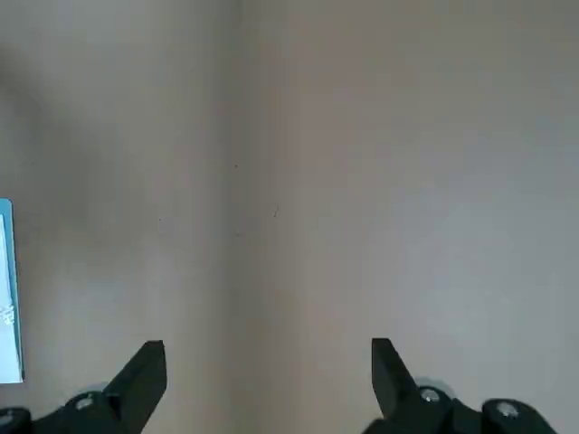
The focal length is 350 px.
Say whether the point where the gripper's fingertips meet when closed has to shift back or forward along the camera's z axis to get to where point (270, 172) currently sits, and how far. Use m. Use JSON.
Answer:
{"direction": "forward", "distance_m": 0.411}

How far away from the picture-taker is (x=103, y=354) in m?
0.60

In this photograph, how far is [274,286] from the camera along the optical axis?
0.58 meters

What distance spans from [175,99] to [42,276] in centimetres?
37.1

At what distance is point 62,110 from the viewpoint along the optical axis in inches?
21.98

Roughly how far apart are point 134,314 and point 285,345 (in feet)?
0.86

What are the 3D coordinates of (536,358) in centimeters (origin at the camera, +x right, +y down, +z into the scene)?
(41.6, 23.7, 58.7)

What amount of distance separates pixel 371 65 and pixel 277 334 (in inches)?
18.22

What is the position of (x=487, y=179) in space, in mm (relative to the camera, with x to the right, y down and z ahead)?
(317, -63, 561)

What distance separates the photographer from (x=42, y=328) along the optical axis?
1.947 ft

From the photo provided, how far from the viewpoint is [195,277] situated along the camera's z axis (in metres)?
0.58

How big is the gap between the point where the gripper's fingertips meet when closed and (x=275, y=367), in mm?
486

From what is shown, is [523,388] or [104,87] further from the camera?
[523,388]

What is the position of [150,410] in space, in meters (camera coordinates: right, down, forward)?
(-0.050, 0.068, 0.123)

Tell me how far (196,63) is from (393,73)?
1.018 feet

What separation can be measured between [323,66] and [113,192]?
39.4 centimetres

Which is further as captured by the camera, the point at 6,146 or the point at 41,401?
the point at 41,401

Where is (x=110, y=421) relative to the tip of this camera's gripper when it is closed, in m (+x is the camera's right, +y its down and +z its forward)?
(-0.035, -0.005, -0.071)

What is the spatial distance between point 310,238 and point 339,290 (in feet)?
0.33

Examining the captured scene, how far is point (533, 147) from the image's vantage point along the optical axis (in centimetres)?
55.4

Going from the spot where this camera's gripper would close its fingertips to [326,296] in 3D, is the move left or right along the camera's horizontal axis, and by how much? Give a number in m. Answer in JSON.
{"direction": "right", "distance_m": 0.068}

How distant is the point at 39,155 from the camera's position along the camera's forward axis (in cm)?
56.6

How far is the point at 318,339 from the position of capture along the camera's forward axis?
593 mm

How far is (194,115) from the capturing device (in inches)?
21.96

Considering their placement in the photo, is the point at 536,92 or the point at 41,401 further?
the point at 41,401
